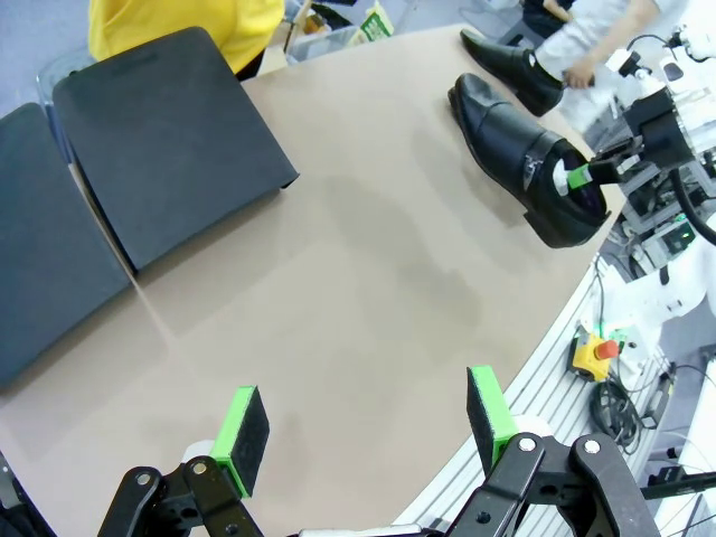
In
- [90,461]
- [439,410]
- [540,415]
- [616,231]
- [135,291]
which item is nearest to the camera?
[90,461]

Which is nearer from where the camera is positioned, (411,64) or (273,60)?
(411,64)

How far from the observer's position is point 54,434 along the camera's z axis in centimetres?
32.0

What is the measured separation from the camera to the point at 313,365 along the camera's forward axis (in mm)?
452

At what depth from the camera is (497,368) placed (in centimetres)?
53.6

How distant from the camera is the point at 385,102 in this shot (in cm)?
64.7

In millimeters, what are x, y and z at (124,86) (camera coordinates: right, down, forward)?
(-265, -212, 371)

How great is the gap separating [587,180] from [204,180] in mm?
438

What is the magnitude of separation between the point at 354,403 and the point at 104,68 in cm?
49.0

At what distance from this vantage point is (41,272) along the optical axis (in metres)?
0.31

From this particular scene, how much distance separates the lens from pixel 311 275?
491 millimetres

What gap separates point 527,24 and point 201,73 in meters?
2.44

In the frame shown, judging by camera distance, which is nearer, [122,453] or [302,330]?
[122,453]

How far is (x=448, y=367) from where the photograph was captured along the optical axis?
1.672 ft

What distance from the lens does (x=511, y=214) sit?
2.147ft

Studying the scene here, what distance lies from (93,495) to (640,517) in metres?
0.46

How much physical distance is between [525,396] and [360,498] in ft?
1.37

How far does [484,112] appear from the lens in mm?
474

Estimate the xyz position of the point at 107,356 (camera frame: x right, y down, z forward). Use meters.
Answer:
(-0.271, 0.088, 0.374)

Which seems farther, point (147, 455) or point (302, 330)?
point (302, 330)

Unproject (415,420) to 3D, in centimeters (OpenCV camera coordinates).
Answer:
(6.8, 17.7, 47.0)

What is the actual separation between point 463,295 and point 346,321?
180mm

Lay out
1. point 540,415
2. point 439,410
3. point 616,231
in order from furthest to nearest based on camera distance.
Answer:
point 616,231, point 540,415, point 439,410
